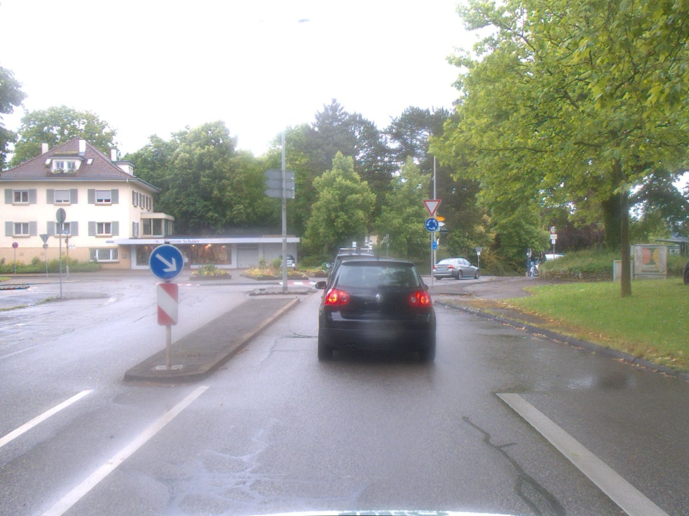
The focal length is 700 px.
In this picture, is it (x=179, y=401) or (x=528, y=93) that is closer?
(x=179, y=401)

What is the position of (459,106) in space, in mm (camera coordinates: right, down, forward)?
(3291, -4145, 19835)

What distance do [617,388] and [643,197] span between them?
32.9 meters

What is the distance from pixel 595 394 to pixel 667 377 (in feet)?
6.42

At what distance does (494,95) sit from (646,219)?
27.9m

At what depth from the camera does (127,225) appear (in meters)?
72.8

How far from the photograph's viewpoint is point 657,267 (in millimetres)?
26783

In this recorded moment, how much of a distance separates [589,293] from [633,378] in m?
12.4

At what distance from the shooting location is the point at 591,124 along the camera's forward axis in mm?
17368

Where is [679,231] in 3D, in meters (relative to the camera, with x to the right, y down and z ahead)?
(19.00, -1.43, 39.13)

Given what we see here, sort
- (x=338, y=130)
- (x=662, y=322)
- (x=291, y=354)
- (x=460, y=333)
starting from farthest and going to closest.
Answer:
(x=338, y=130)
(x=460, y=333)
(x=662, y=322)
(x=291, y=354)

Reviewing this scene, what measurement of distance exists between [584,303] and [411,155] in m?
59.0

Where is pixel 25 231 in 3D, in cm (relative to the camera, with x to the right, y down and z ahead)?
(-3280, -256, 7213)

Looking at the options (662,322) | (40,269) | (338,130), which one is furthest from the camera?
(338,130)

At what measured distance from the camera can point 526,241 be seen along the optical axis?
77.0 m

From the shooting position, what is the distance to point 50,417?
258 inches

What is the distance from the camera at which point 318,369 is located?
9.41 metres

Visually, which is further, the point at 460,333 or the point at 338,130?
the point at 338,130

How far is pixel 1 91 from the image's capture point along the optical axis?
1981cm

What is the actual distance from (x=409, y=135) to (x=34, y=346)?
66979mm

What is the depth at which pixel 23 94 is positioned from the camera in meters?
20.2

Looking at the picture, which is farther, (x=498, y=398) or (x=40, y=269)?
(x=40, y=269)

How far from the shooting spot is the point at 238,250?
74.1m
